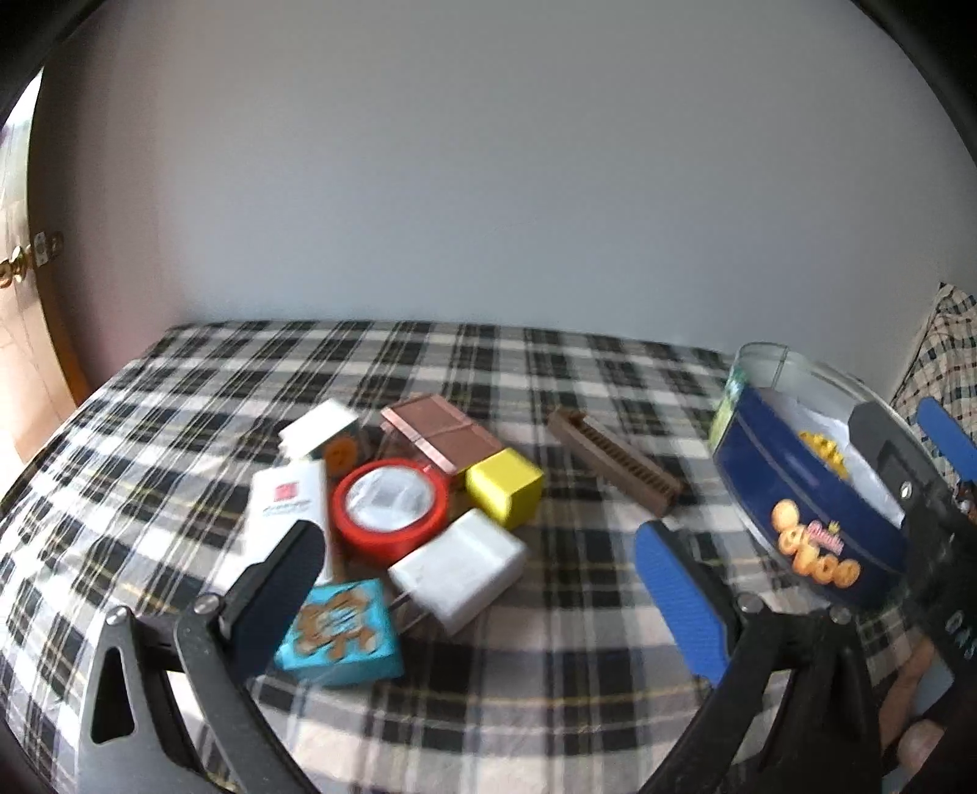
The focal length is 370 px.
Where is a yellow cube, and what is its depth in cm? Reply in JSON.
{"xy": [504, 489], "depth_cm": 17.2}
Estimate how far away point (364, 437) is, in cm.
20.9
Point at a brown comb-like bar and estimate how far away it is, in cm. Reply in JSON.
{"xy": [614, 468], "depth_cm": 21.1}
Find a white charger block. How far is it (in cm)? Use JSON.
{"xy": [458, 568], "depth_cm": 14.5}
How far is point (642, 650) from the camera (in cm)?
13.0
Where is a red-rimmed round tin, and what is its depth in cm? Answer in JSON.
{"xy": [391, 510], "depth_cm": 16.4}
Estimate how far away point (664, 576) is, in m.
0.084
